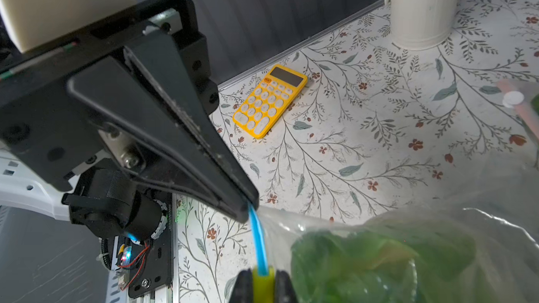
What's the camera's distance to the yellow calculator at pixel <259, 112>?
47.1 centimeters.

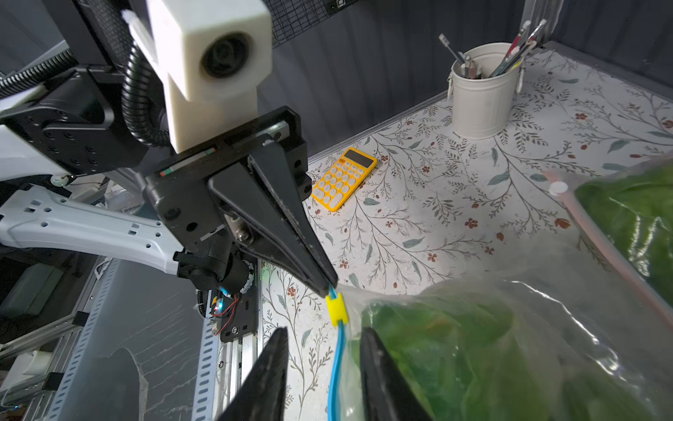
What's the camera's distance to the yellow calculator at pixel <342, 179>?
49.8 centimeters.

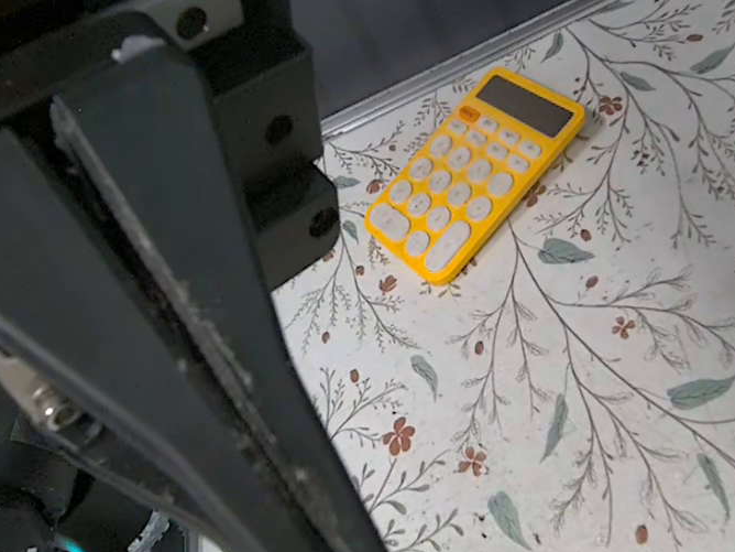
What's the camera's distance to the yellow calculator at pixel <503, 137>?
46.9 centimeters.

